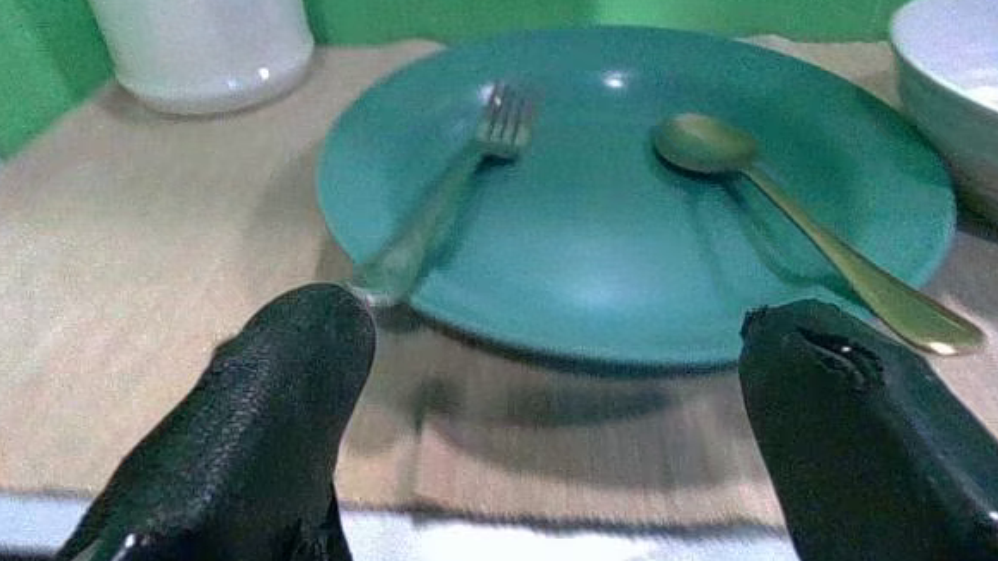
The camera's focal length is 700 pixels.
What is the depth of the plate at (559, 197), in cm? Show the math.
True size ≈ 22.4 cm
Endpoints: (319, 197), (952, 197)
Size in pixels = 952 − 319 = 633 px
Distance = focal length × true size / size in pixels = 700 × 22.4 / 633 = 24.8 cm
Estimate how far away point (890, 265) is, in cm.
22.2
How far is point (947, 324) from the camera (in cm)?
18.9
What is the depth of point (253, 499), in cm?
6.4
